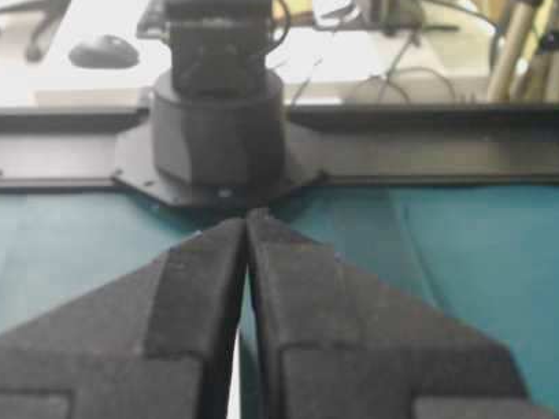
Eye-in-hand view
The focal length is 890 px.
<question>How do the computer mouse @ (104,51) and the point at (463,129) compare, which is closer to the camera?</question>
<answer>The point at (463,129)</answer>
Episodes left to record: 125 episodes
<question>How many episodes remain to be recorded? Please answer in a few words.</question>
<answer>125 episodes</answer>
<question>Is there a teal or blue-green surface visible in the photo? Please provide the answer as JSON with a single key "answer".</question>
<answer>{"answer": "yes"}</answer>
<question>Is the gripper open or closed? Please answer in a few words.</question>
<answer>Closed, or very nearly so.</answer>
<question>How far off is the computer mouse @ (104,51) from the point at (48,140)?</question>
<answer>Approx. 57.4 centimetres</answer>
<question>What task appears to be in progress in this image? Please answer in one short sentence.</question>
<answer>No specific task is evident, as the gripper is not visibly handling any object.</answer>
